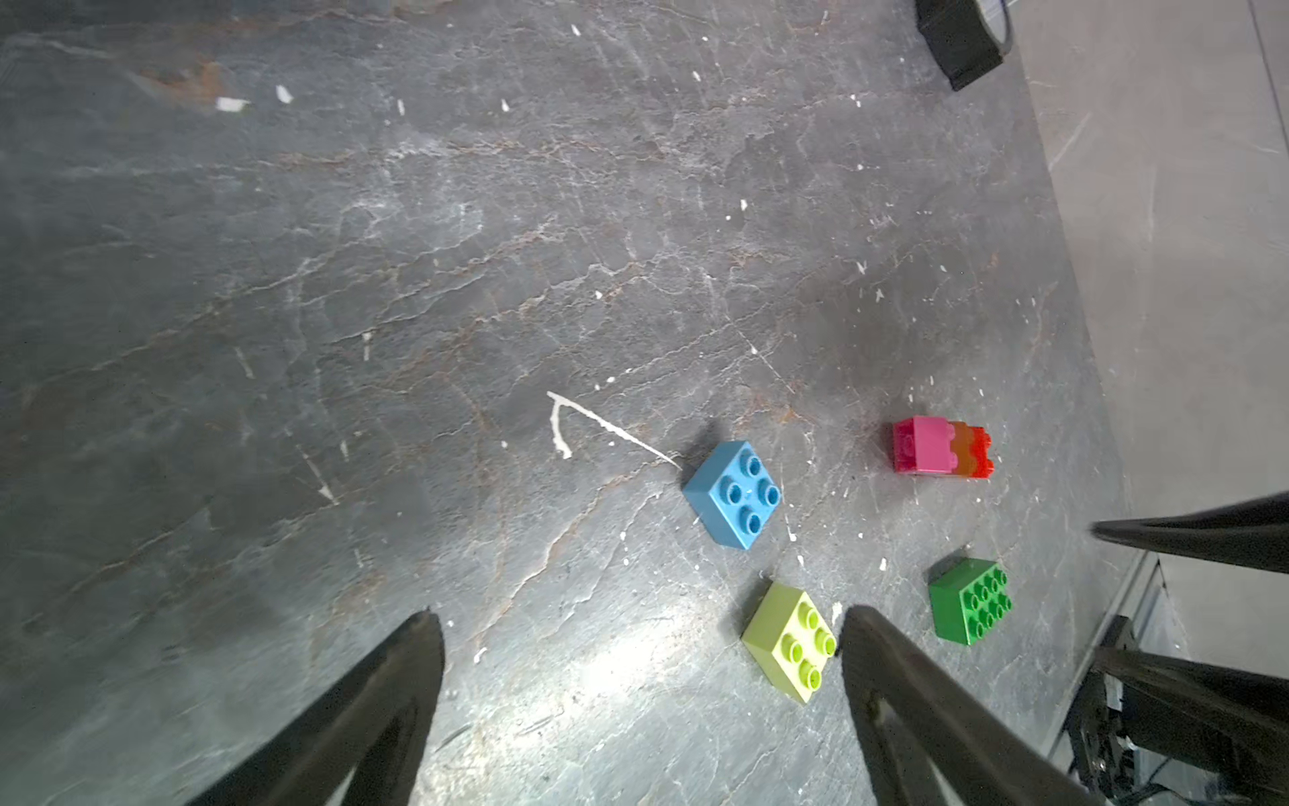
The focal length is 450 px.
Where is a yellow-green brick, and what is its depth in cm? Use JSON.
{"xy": [789, 639], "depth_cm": 19.7}
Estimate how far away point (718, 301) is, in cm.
23.0
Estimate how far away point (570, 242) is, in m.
0.19
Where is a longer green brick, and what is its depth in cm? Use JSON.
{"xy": [969, 594], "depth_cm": 28.9}
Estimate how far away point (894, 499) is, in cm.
29.2
